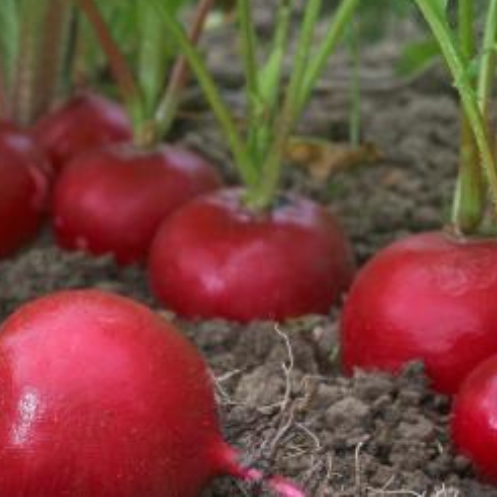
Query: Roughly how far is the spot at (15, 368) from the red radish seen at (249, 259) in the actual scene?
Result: 7.7 cm.
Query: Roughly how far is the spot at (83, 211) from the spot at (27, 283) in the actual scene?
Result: 1.8 cm.
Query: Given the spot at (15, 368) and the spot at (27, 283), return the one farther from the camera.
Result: The spot at (27, 283).
